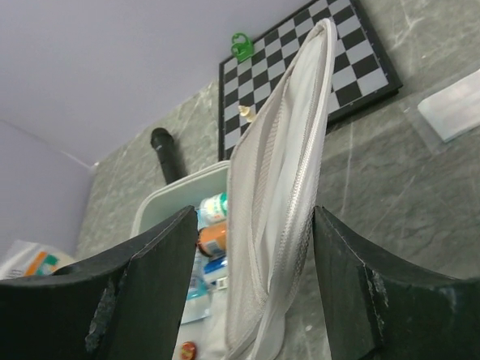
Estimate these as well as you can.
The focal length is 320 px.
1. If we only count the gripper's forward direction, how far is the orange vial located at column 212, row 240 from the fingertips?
About 13 cm.
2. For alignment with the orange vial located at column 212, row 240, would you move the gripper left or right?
Left.
